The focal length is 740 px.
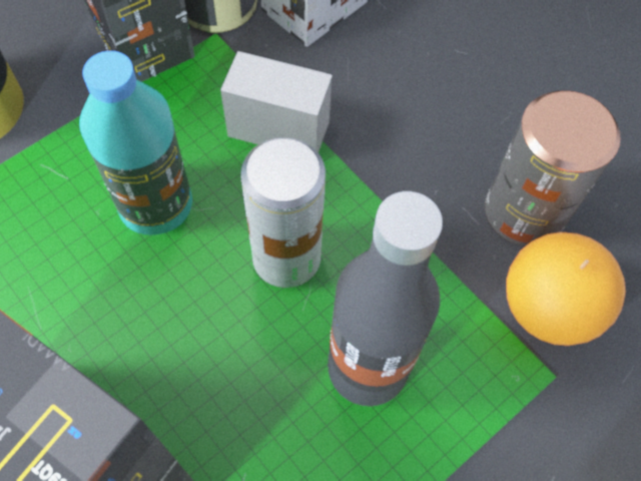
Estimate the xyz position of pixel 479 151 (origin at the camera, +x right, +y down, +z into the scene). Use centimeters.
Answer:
(13.6, -7.6, 63.7)

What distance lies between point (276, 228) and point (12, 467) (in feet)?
0.749

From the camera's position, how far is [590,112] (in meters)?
0.507

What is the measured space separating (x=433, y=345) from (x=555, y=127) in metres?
0.180

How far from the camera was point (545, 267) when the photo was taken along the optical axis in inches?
20.22

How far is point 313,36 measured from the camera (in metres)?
0.678

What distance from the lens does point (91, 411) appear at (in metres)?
0.312

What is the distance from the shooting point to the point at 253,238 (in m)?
0.519

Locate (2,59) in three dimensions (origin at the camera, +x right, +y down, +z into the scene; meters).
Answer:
(-0.260, -0.148, 0.604)

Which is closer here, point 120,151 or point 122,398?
point 120,151

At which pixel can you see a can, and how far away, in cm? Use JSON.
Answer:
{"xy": [284, 209], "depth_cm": 45.8}

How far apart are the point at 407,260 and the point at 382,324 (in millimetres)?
66

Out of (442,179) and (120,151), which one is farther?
(442,179)

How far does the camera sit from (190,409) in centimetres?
53.2

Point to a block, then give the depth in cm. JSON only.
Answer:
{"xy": [275, 101], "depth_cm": 57.5}

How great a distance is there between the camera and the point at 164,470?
0.392 meters

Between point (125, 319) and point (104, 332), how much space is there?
18 millimetres

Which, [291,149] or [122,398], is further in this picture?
[122,398]

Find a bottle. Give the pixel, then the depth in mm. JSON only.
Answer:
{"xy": [134, 146], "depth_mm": 486}

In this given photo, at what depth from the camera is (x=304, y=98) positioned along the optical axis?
0.577 metres
